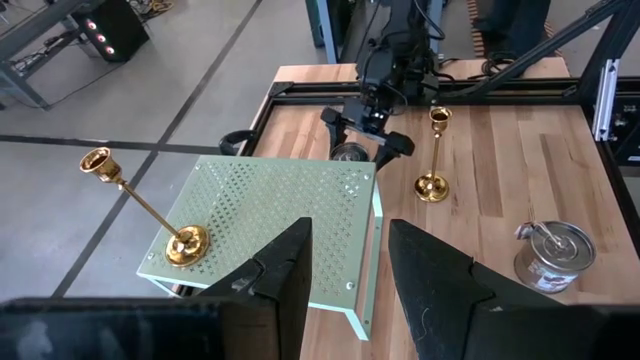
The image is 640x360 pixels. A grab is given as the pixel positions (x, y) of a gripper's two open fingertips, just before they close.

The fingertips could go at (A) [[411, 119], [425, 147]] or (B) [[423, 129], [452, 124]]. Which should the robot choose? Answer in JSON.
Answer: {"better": "B", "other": "misses"}

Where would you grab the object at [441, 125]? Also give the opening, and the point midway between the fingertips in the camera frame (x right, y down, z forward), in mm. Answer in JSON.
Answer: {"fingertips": [[427, 117], [457, 134]], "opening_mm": 59, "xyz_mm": [192, -91, 518]}

